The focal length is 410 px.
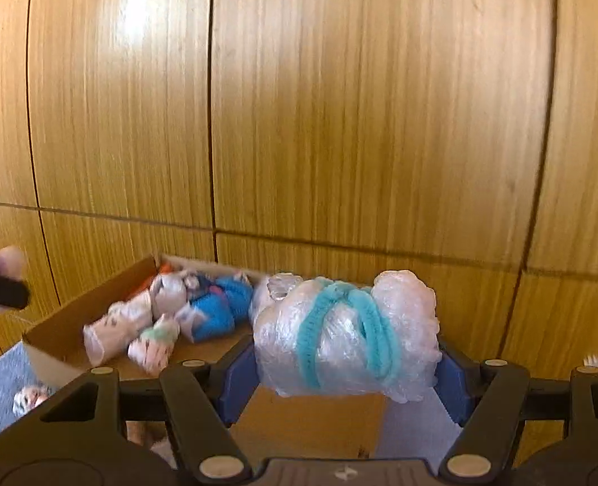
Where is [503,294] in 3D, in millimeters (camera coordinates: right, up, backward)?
(186, -47, -353)

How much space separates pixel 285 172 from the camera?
0.384 meters

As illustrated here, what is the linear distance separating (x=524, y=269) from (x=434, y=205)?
0.337 ft

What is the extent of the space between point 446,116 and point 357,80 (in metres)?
0.080

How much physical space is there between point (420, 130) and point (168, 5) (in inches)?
10.74

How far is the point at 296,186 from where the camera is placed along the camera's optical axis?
385mm

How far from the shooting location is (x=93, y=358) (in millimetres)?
325

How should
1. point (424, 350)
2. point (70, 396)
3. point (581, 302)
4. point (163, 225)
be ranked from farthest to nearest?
point (163, 225)
point (581, 302)
point (424, 350)
point (70, 396)

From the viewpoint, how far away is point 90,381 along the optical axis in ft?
0.263

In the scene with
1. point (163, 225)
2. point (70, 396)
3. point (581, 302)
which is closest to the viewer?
point (70, 396)

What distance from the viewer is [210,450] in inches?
2.43

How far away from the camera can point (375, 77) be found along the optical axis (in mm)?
326

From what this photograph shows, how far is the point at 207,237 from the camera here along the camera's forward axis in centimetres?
44.0

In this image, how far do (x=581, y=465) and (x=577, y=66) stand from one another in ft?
1.084

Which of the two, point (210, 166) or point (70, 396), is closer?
point (70, 396)

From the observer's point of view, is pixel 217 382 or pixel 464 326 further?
pixel 464 326

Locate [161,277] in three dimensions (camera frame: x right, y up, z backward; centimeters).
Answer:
(-13.0, -3.2, -38.4)

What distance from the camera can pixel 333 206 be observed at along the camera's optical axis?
379 millimetres

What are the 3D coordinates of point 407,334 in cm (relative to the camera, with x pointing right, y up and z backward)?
(3.0, -2.5, -11.3)

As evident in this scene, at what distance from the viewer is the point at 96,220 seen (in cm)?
48.6

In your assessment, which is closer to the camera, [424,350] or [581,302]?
[424,350]

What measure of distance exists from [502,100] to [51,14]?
0.509 meters

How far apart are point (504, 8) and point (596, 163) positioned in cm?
15.0
